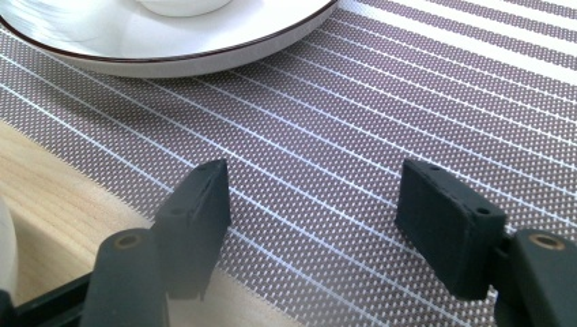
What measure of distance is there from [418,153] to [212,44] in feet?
0.358

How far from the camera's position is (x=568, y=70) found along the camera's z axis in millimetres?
145

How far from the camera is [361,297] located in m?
0.094

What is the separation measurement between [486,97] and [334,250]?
4.07 inches

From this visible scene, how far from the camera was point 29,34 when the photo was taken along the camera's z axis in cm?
11.5

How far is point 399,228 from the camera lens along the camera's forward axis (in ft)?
0.345

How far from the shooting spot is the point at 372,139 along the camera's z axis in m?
0.125

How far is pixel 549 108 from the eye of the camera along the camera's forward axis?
0.435ft

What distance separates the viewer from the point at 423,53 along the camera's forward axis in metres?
0.152

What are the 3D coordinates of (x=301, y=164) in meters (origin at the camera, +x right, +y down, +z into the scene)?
(0.006, 0.001, 0.119)

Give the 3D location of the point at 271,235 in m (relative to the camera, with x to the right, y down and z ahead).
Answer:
(-0.006, 0.026, 0.104)

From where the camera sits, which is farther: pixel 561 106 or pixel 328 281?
pixel 561 106

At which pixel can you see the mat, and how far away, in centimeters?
(354, 116), 13.1 centimeters

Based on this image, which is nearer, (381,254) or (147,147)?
(381,254)

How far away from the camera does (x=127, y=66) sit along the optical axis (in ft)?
0.348

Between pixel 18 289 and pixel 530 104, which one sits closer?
pixel 18 289

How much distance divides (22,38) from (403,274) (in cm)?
16.2

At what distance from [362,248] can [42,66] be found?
0.580 feet
